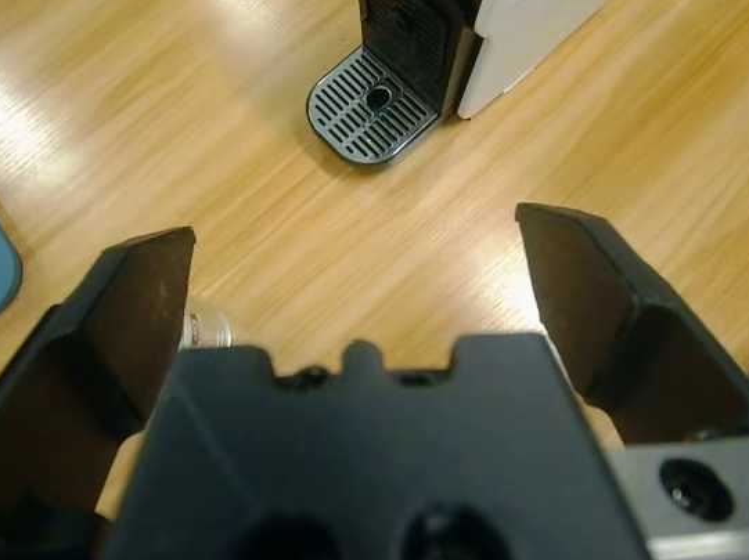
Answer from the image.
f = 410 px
object width the metal drip grille at 366,112:
8.1 centimeters
depth reading for the metal drip grille at 366,112:
30.5 centimeters
